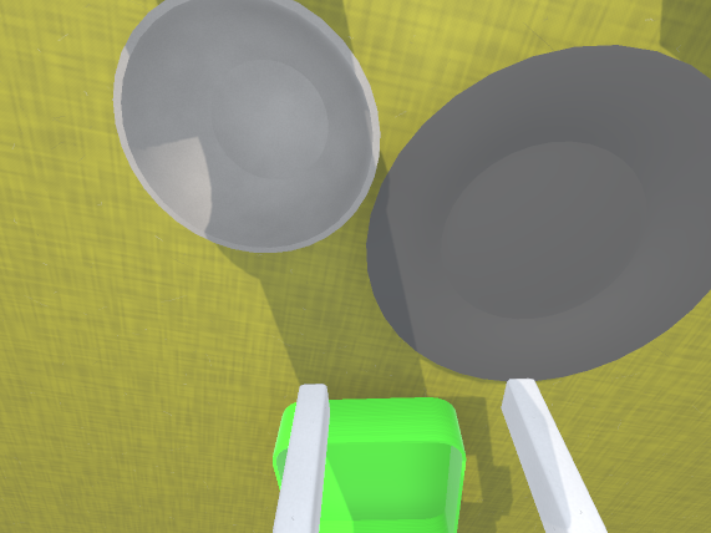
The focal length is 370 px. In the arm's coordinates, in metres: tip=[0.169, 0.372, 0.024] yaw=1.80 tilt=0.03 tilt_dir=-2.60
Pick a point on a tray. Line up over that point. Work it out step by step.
Tray: pixel (387, 471)
Spot straight below the gripper: (399, 267)
Offset right in the image ≈ -0.008 m
Offset up in the image ≈ -0.213 m
Image right, in the arm's axes = (cos(yaw), sin(yaw)) = (cos(1.80), sin(1.80)) = (-0.227, 0.974)
Image up, in the arm's axes = (-sin(yaw), cos(yaw)) = (-0.974, -0.227)
Move = offset right * image right + offset up * image up = -0.008 * (-0.227, 0.974) + (-0.213) * (-0.974, -0.227) = (0.209, 0.041) m
Target = tip + move = (0.169, 0.372) + (0.209, 0.041) = (0.378, 0.413) m
Length of the move = sqrt(0.209^2 + 0.041^2) = 0.213 m
Lined up to begin with (within 0.02 m)? 0.213 >= 0.02, so no
